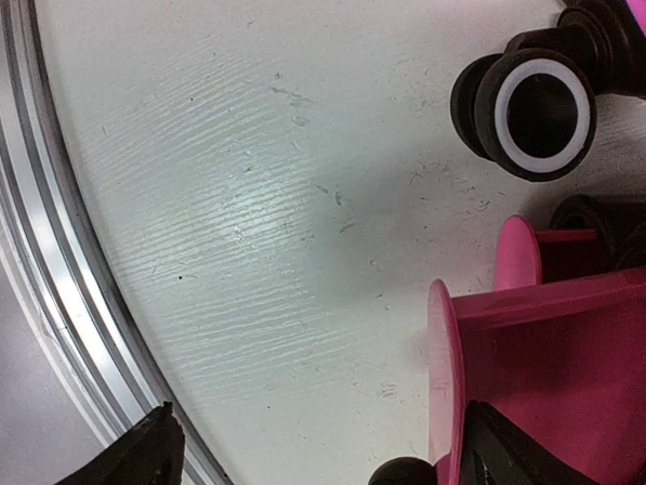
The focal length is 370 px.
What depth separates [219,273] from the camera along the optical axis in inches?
7.98

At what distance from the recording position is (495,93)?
4.75 inches

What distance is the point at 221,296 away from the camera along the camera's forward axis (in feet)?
0.677

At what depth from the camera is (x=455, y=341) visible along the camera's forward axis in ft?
0.288

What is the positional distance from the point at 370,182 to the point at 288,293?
75 mm

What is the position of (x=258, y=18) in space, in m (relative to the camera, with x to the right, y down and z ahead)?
(-0.033, -0.114, 0.165)

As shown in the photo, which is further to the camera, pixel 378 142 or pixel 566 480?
pixel 378 142

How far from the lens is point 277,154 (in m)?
0.183

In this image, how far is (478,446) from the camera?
84mm

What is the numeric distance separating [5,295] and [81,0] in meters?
0.219

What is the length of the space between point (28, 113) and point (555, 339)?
29.8cm

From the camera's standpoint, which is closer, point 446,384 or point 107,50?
point 446,384

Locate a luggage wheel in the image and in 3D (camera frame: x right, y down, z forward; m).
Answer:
(536, 102), at (0.082, -0.054, 0.121)

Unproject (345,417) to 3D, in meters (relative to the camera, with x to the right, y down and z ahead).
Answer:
(0.015, 0.113, 0.223)

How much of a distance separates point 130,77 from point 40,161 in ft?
0.266

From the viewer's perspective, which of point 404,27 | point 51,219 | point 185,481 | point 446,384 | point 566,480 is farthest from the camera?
point 185,481

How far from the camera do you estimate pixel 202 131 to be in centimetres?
18.2

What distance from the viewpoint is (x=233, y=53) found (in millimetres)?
170
